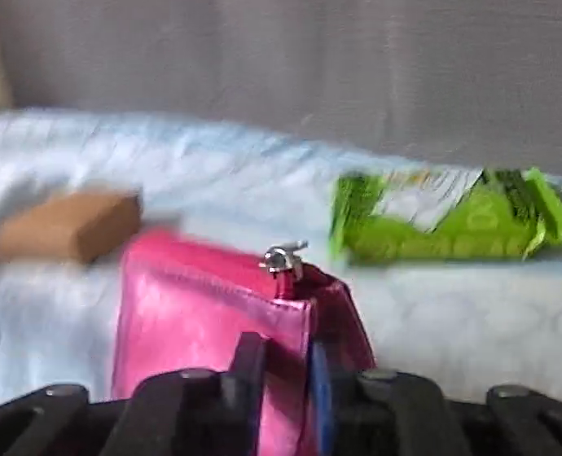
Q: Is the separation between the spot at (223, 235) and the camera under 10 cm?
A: no
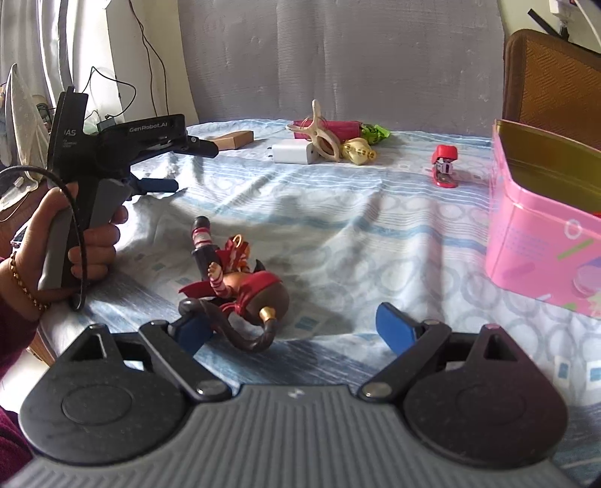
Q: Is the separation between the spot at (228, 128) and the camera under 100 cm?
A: yes
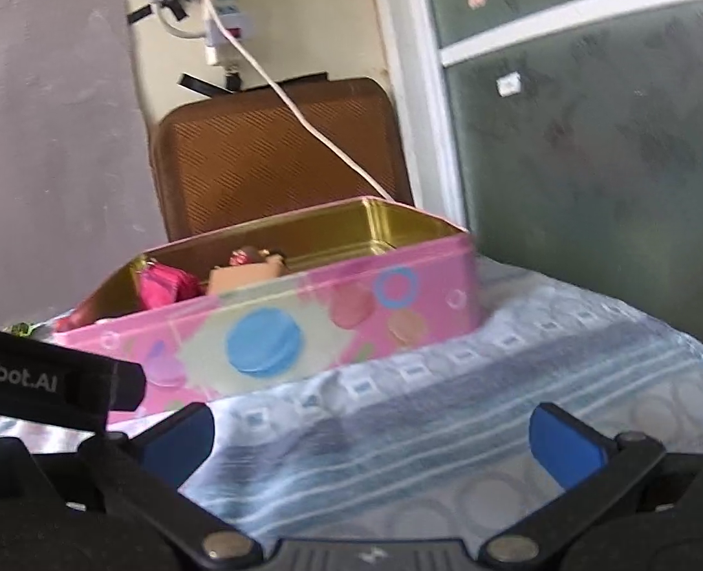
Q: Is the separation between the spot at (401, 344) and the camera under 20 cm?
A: no
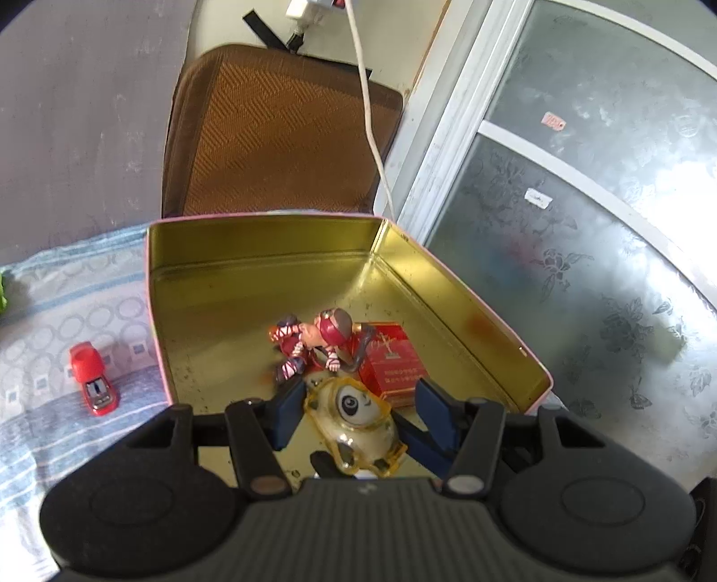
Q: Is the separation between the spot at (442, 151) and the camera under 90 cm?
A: yes
